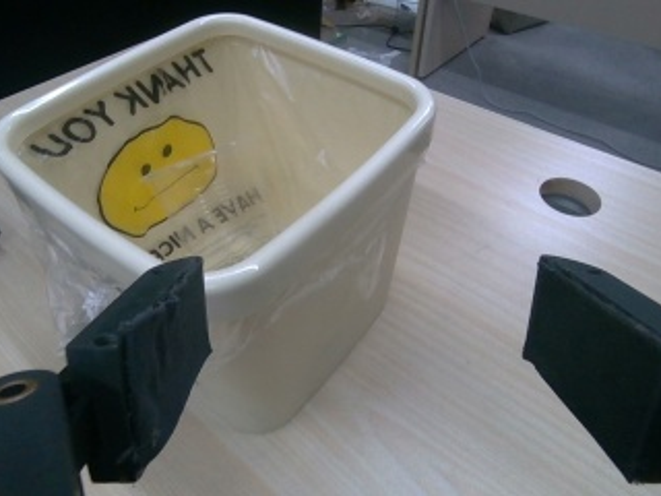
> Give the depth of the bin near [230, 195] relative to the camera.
roughly 0.327 m
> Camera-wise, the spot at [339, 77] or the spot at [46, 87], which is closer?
the spot at [339, 77]
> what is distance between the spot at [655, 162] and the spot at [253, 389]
roughly 1.732 m
